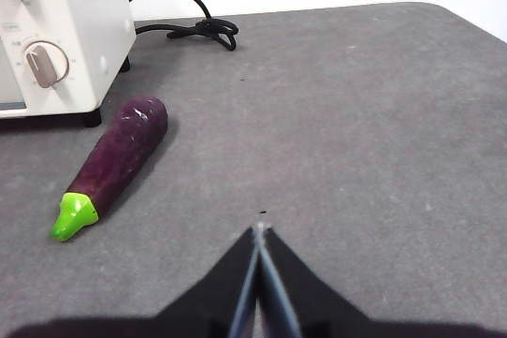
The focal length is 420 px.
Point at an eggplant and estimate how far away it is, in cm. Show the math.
Position in the image: (137, 128)
Edges: (88, 156), (127, 183)
Apparent size = sqrt((127 - 88)^2 + (183 - 156)^2) = 47 px
Real size: about 3.6 cm
Depth = focal length * real size / apparent size = 420 * 3.6 / 47 = 32.2 cm
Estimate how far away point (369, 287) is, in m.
0.258
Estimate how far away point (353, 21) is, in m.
0.705
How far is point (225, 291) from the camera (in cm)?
8.8
